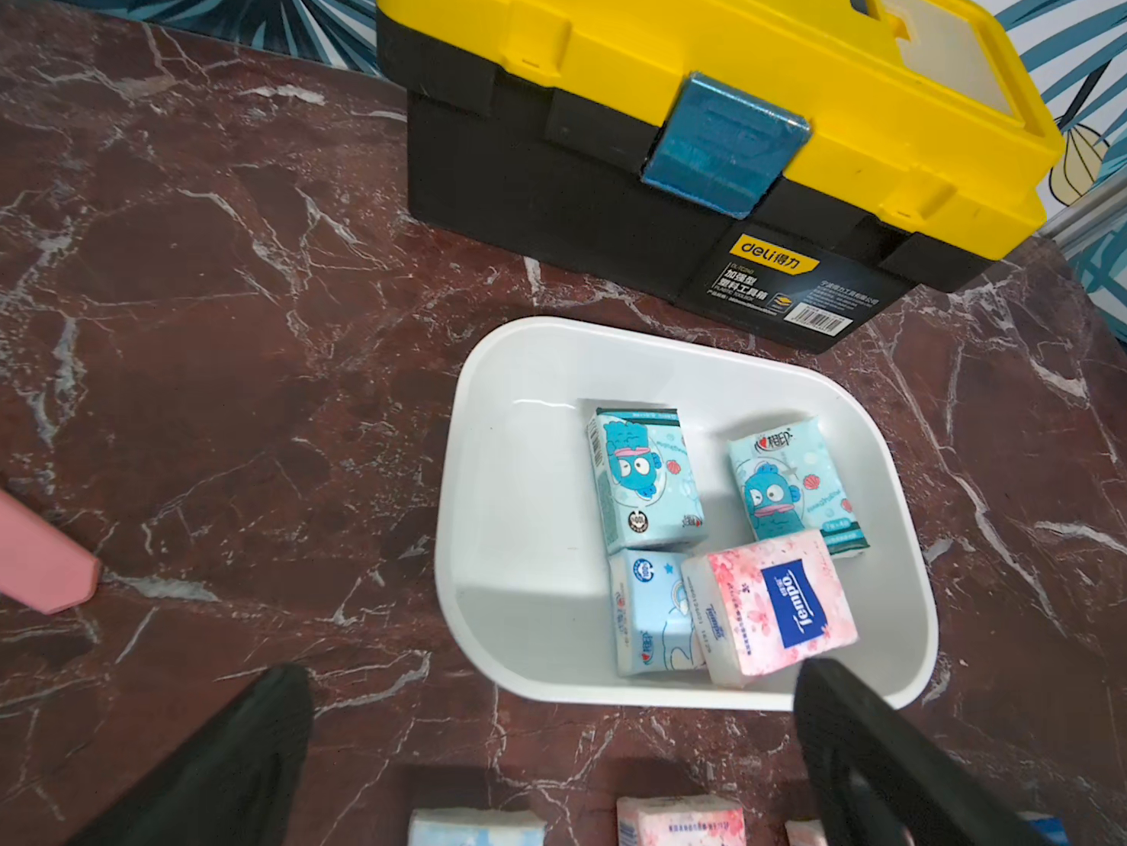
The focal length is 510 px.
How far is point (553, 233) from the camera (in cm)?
34.0
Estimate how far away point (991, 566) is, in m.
0.362
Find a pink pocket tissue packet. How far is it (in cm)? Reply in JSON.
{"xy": [768, 604], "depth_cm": 23.6}
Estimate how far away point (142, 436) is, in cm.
25.0
